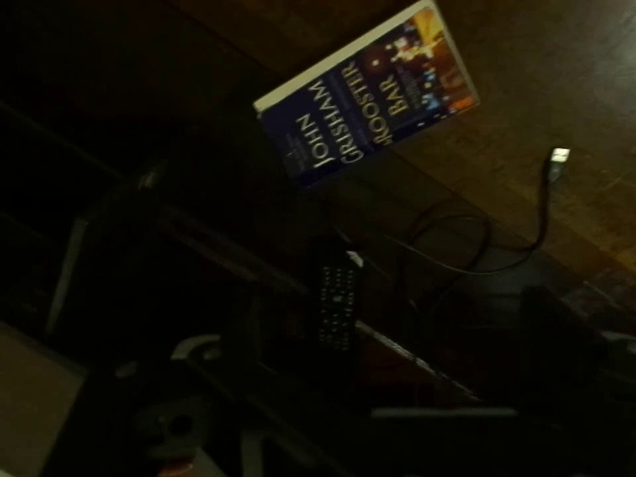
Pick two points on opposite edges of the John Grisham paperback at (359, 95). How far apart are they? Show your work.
Real size ≈ 18.8 cm
Opposite edges: (272, 138), (455, 49)
Size in pixels = sqrt((455 - 272)^2 + (138 - 49)^2) = 203 px
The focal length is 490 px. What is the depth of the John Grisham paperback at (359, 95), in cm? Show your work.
Depth = focal length * real size / size in pixels = 490 * 18.8 / 203 = 45.4 cm
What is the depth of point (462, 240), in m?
0.548
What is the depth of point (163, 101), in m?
0.543
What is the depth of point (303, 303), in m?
0.653
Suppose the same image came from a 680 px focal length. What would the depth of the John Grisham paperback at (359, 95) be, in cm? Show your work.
Depth = focal length * real size / size in pixels = 680 * 18.8 / 203 = 63.0 cm
